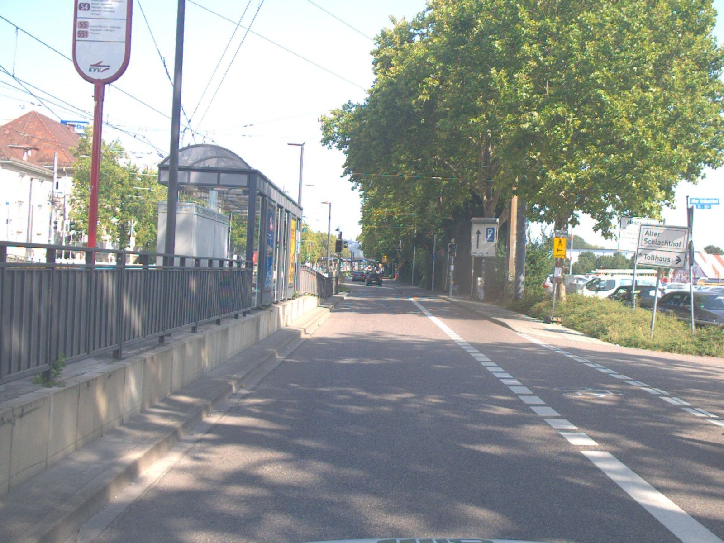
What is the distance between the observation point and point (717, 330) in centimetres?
1703

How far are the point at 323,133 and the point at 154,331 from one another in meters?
35.7

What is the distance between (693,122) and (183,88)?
1952 centimetres

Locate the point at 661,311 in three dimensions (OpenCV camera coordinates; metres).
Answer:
(8.41, 1.06, 20.16)

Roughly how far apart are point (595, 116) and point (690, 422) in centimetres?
1949

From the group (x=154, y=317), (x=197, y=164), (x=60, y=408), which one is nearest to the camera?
(x=60, y=408)

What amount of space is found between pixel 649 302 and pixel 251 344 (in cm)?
1293

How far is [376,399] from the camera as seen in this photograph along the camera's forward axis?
823 centimetres

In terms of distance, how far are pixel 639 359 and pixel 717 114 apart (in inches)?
597

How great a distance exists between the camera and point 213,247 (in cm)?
1162

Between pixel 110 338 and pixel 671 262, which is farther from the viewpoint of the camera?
pixel 671 262

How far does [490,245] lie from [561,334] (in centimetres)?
2101

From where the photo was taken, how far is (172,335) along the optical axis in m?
8.43

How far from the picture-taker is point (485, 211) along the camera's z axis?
41267mm

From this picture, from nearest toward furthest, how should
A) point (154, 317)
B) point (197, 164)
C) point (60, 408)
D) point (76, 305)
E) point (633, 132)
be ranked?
point (60, 408)
point (76, 305)
point (154, 317)
point (197, 164)
point (633, 132)

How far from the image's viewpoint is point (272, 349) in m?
12.4

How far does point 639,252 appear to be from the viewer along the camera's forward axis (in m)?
18.2

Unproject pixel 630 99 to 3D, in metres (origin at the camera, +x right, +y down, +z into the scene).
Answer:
(8.73, -5.34, 23.39)

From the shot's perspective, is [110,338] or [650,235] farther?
[650,235]

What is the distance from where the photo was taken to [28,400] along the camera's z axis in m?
4.67

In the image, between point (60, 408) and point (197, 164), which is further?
point (197, 164)

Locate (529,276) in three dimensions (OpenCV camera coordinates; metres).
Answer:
(8.20, 0.25, 35.48)

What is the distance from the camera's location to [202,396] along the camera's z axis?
307 inches
